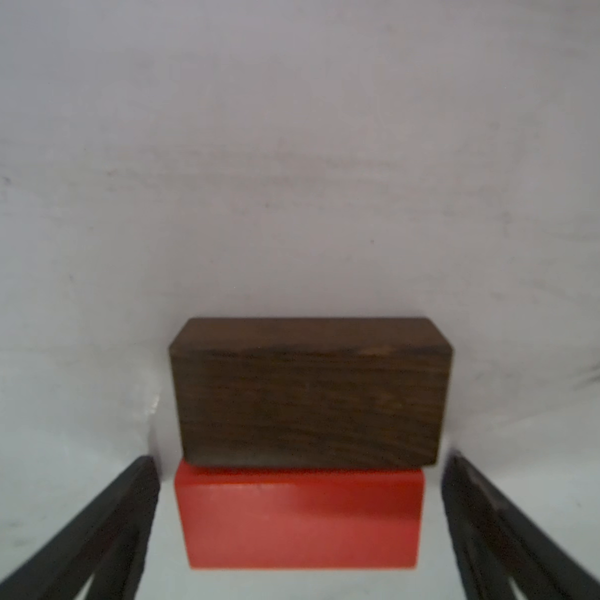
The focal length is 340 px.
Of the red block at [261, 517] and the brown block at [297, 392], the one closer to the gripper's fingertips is the red block.
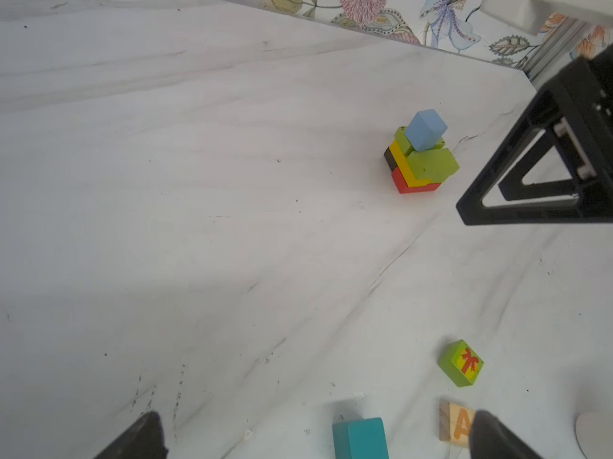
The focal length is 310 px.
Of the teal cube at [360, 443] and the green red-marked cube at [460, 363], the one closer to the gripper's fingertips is the teal cube.
